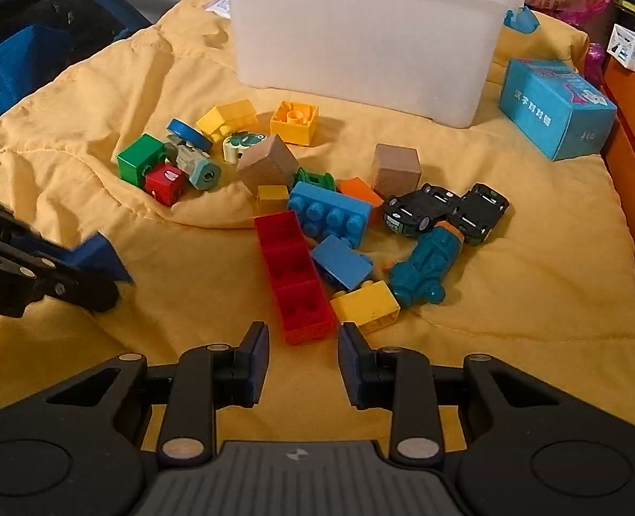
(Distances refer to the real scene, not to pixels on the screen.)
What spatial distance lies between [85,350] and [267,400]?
10.4 cm

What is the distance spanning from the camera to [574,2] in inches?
14.59

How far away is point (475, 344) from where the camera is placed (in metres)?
0.201

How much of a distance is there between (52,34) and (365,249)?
0.829 metres

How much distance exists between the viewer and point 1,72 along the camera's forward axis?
480 millimetres

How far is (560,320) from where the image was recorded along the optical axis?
20.6 cm

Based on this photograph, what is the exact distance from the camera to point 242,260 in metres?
0.235

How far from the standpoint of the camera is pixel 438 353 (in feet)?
0.651

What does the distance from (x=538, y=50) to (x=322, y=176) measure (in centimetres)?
31.2

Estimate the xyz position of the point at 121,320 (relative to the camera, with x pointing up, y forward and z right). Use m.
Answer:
(-0.036, 0.202, -0.109)

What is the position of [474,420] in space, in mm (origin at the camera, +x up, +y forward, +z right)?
(-35, 76, 34)

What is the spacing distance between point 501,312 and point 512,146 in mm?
190

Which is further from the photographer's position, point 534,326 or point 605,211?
point 605,211

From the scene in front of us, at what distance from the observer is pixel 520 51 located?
1.195 ft

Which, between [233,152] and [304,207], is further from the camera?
[233,152]

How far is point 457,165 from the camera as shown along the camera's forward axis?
0.997ft

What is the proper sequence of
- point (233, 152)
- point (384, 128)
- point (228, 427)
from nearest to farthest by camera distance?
point (228, 427) < point (233, 152) < point (384, 128)

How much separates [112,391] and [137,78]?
0.398 metres

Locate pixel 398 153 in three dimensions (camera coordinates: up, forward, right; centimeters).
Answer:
(7.3, 27.0, 5.7)

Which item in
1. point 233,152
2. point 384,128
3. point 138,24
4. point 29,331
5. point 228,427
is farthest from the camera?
point 138,24

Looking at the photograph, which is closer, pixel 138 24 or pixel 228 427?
pixel 228 427

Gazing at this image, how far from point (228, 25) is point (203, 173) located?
32.7 cm

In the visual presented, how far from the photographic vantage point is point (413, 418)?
0.223ft
